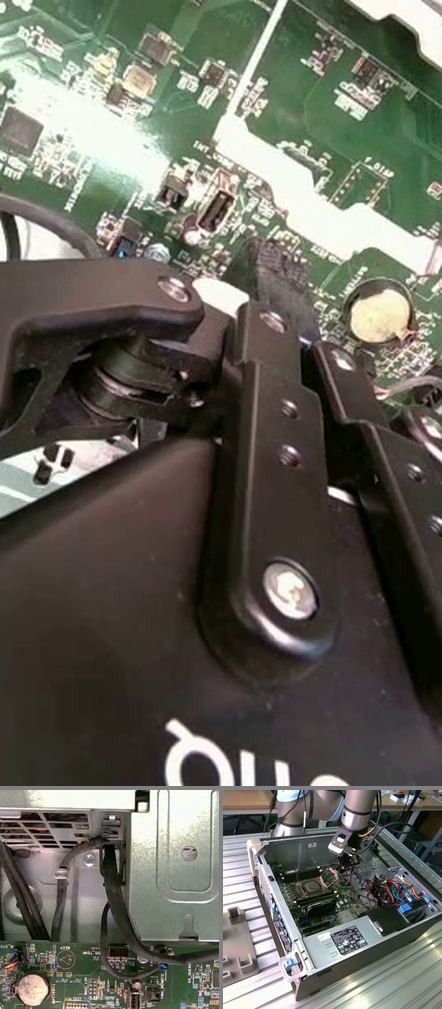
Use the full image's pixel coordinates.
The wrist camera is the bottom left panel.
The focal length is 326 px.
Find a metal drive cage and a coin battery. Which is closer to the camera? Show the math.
Metal drive cage: pixel (193, 827), depth ≈ 13.4 cm
Coin battery: pixel (33, 988), depth ≈ 20.9 cm
Comparison: 13.4 < 20.9
Closer to the camera: metal drive cage
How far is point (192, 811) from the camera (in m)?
0.134
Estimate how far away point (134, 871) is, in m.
0.134
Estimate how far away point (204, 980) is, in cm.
21.6
